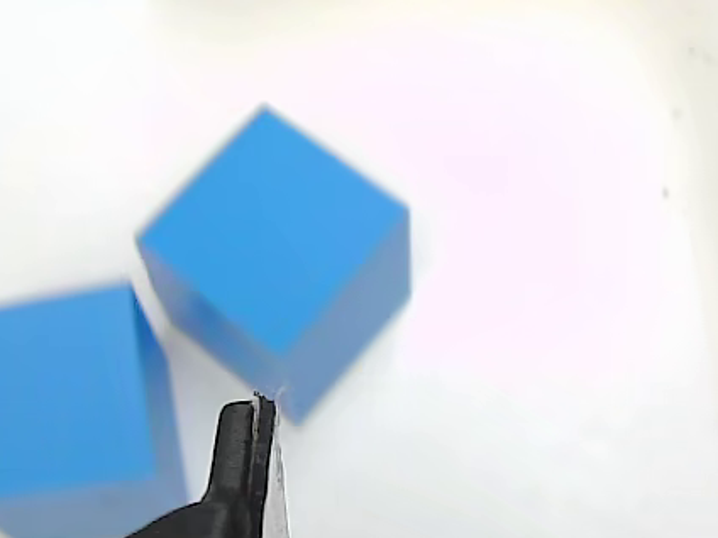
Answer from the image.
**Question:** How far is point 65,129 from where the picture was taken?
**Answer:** 0.359 m

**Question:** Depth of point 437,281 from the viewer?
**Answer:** 0.331 m

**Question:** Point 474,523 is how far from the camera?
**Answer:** 0.299 m

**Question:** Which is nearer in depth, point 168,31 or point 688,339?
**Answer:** point 688,339

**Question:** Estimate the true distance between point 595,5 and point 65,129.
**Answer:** 0.178 m

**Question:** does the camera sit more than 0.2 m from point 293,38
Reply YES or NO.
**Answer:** YES

